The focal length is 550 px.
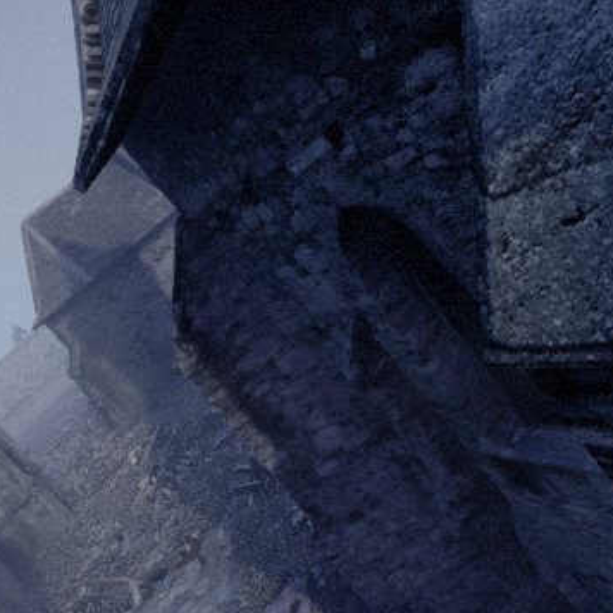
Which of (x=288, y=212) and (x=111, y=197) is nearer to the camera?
(x=288, y=212)

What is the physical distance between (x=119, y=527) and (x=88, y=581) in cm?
207

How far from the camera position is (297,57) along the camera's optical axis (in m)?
3.34

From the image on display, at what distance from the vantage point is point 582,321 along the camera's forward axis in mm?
1798

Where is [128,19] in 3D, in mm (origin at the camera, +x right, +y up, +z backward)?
(-1119, 1800, -3249)

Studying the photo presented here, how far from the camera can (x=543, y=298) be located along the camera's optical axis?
191 centimetres

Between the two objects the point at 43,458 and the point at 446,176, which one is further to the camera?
the point at 43,458

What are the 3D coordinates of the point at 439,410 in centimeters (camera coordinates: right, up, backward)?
(115, -93, -532)

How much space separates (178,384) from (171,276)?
5404 mm

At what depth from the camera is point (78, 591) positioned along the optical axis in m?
14.9

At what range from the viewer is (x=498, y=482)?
5.58 meters

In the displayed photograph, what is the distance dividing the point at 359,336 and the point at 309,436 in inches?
73.3

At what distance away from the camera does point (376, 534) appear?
270 inches

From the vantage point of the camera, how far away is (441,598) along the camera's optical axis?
281 inches

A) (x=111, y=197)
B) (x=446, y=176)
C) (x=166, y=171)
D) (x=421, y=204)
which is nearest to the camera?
(x=446, y=176)

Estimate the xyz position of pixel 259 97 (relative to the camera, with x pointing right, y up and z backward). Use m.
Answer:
(-0.35, 1.46, -3.79)

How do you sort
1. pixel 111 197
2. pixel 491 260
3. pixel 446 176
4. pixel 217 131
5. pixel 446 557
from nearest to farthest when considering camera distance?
1. pixel 491 260
2. pixel 446 176
3. pixel 217 131
4. pixel 446 557
5. pixel 111 197

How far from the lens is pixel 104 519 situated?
1932 cm

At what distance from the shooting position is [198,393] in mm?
23287

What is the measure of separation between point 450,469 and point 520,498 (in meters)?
0.64

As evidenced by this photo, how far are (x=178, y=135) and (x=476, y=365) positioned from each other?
10.8ft

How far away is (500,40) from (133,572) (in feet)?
50.7

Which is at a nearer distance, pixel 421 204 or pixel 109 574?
pixel 421 204
